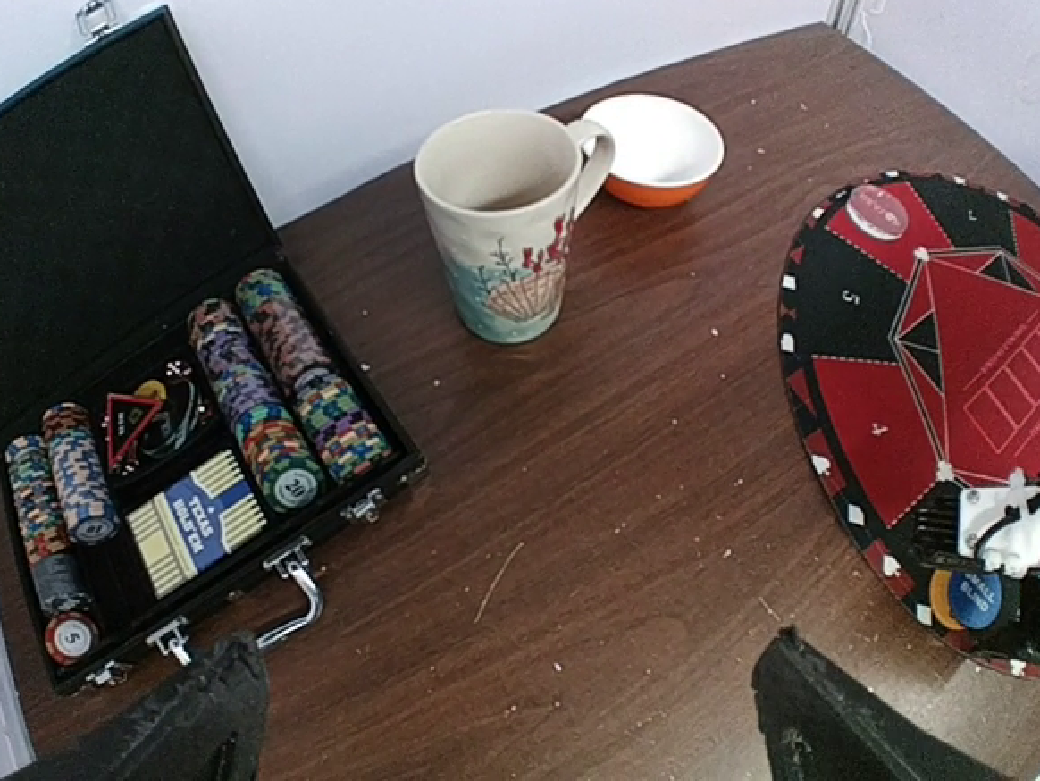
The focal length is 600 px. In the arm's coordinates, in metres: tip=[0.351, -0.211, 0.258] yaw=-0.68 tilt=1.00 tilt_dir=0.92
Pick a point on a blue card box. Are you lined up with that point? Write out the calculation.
Blue card box: at (197, 517)
Going straight down, the gripper lands at: (531, 698)
Error right in the image ≈ -0.209 m
Error up in the image ≈ 0.095 m
Image right, in the arm's axes = (cos(yaw), sin(yaw)) = (cos(-0.68), sin(-0.68)) = (0.778, -0.629)
Image up, in the arm's axes = (-sin(yaw), cos(yaw)) = (0.629, 0.778)
Move = error right · image right + error up · image up = -0.209 · (0.778, -0.629) + 0.095 · (0.629, 0.778) = (-0.103, 0.205) m
New position = tip + move = (0.351, -0.211) + (-0.103, 0.205) = (0.248, -0.006) m
Distance to move = √((-0.103)² + 0.205²) = 0.229 m
Lined up (within 0.02 m)? 0.229 ≥ 0.02, so no
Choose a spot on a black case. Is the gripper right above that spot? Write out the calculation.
Black case: at (41, 245)
Going straight down, the gripper lands at: (531, 698)
Error right in the image ≈ -0.329 m
Error up in the image ≈ 0.237 m
Image right, in the arm's axes = (cos(yaw), sin(yaw)) = (cos(-0.68), sin(-0.68)) = (0.778, -0.629)
Image up, in the arm's axes = (-sin(yaw), cos(yaw)) = (0.629, 0.778)
Move = error right · image right + error up · image up = -0.329 · (0.778, -0.629) + 0.237 · (0.629, 0.778) = (-0.107, 0.391) m
New position = tip + move = (0.351, -0.211) + (-0.107, 0.391) = (0.244, 0.180) m
Distance to move = √((-0.107)² + 0.391²) = 0.405 m
Lined up (within 0.02 m)? 0.405 ≥ 0.02, so no
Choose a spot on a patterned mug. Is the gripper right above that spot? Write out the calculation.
Patterned mug: at (503, 224)
Going straight down, the gripper lands at: (531, 698)
Error right in the image ≈ -0.010 m
Error up in the image ≈ 0.218 m
Image right, in the arm's axes = (cos(yaw), sin(yaw)) = (cos(-0.68), sin(-0.68)) = (0.778, -0.629)
Image up, in the arm's axes = (-sin(yaw), cos(yaw)) = (0.629, 0.778)
Move = error right · image right + error up · image up = -0.010 · (0.778, -0.629) + 0.218 · (0.629, 0.778) = (0.129, 0.176) m
New position = tip + move = (0.351, -0.211) + (0.129, 0.176) = (0.480, -0.035) m
Distance to move = √(0.129² + 0.176²) = 0.218 m
Lined up (within 0.02 m)? 0.218 ≥ 0.02, so no
